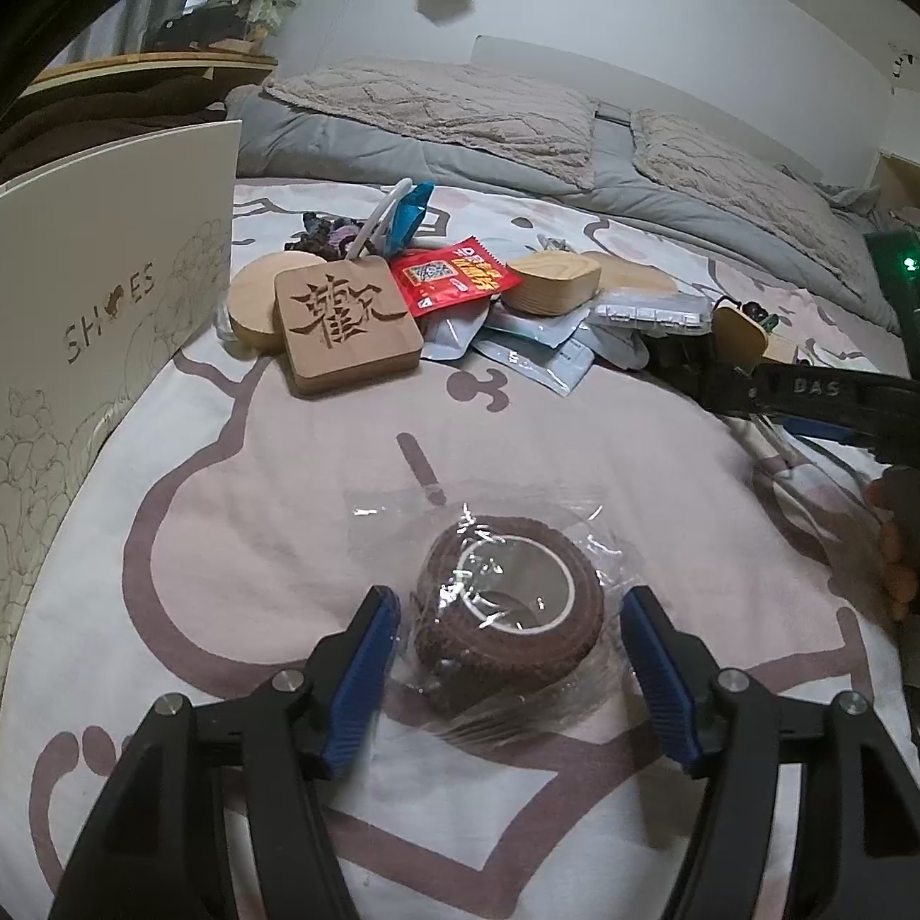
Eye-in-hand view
In a depth image where larger numbers mean farther from the camera, which would have the smaller value, the roll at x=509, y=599 or the round wooden lid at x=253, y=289? Answer: The roll
If I exchange the positions of the round wooden lid and the roll, which way does the round wooden lid travel in this photo, left or right? Answer: Right
Which direction, right or left from the camera's perspective, does the red packet at x=461, y=272 travel if someone pushes it directly away from the round wooden lid? Answer: Right
Adding atmospheric haze in post, where far objects fade toward gray, which of the roll or the round wooden lid would keep more of its original color? Answer: The roll
